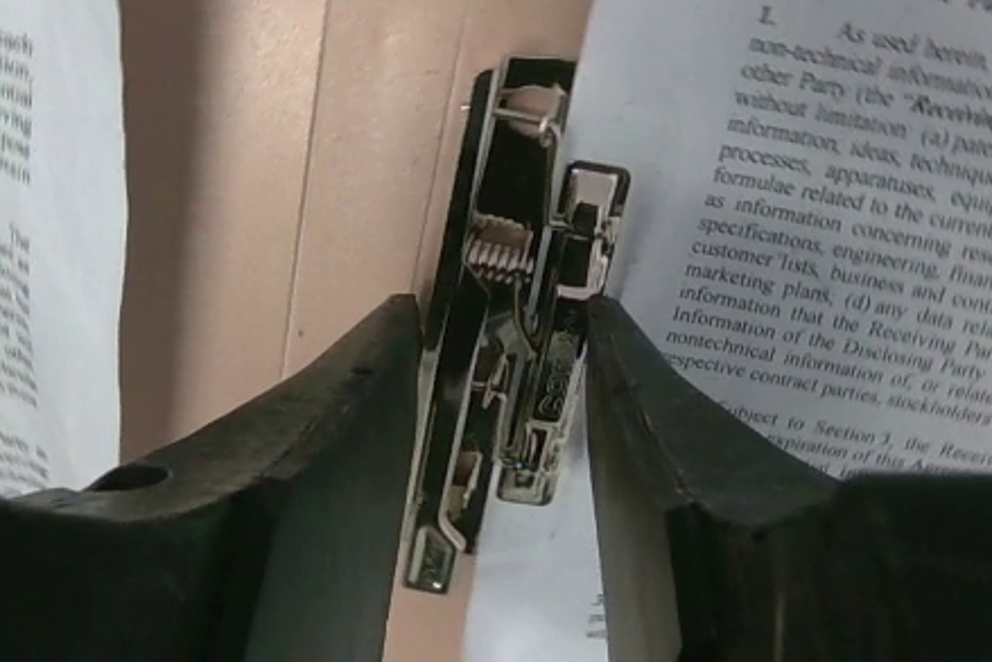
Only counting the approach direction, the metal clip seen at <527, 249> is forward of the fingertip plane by 0.6 cm.
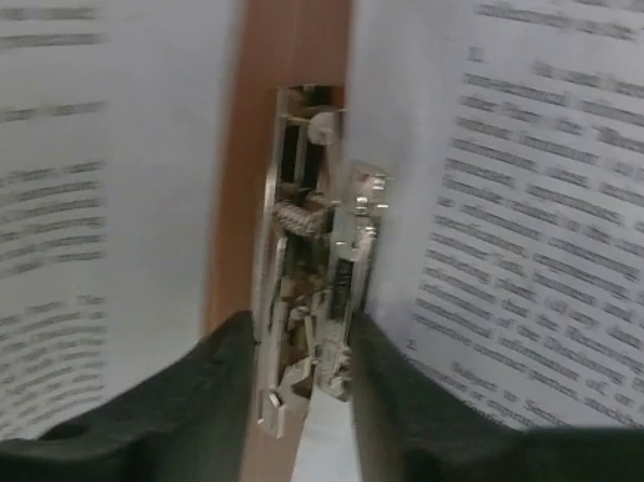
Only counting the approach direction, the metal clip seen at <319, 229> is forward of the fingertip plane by 1.0 cm.
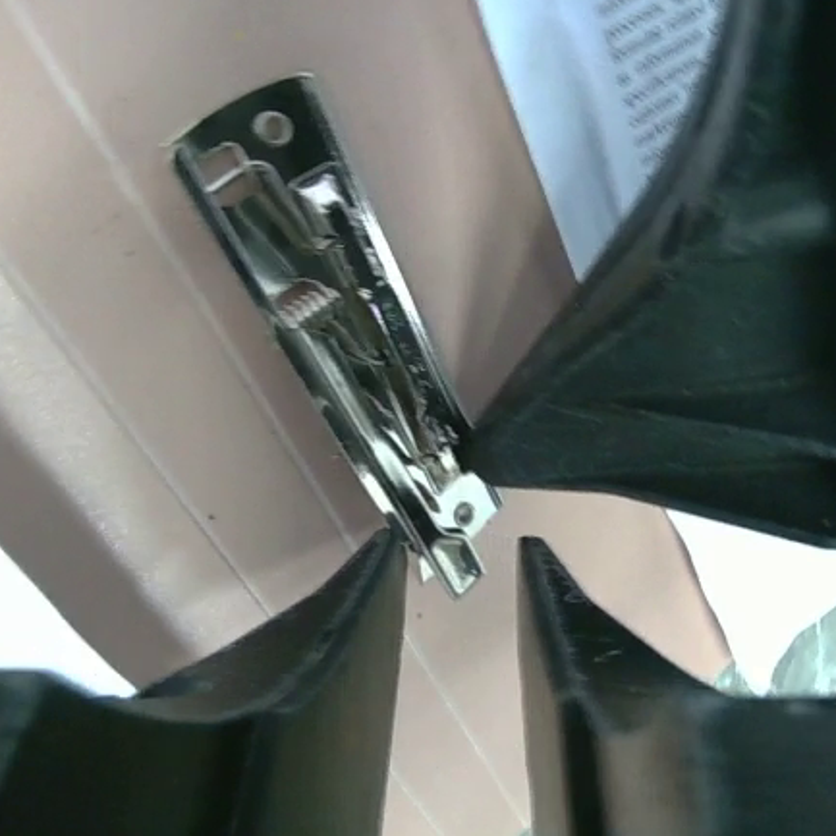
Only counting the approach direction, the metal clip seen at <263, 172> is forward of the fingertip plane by 3.7 cm.
